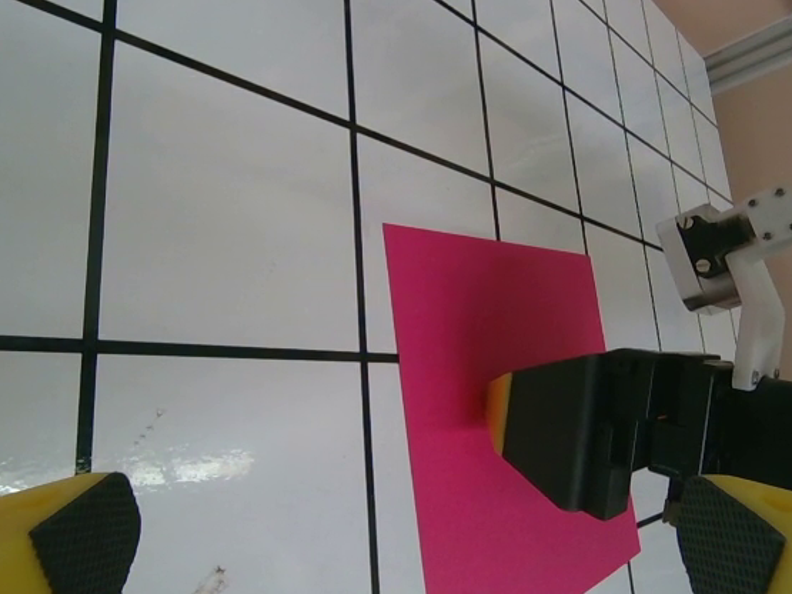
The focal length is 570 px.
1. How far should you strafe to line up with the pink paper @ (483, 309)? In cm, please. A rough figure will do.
right 4
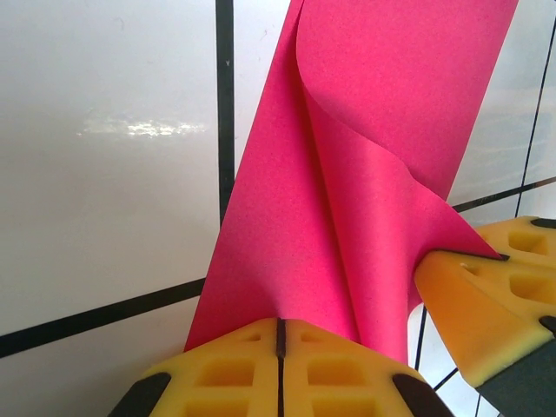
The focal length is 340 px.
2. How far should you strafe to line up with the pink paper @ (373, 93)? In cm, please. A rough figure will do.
right 3
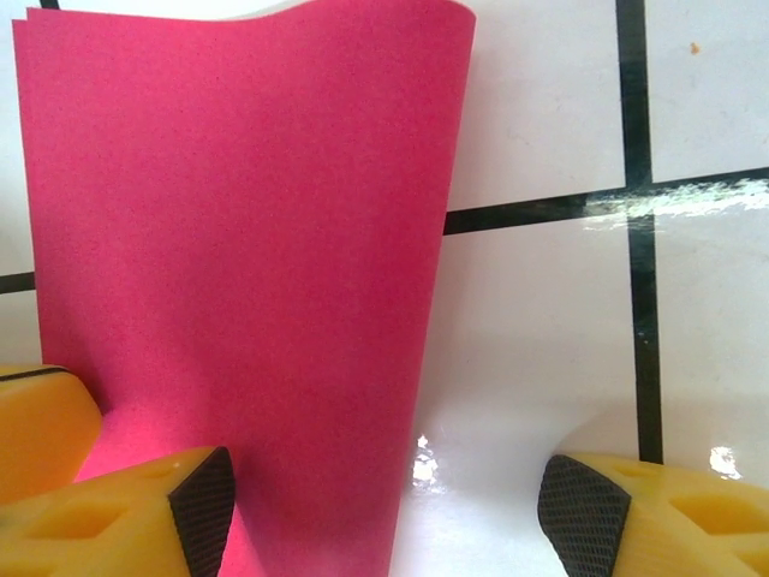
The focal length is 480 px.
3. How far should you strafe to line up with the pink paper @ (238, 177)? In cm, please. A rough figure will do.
left 3
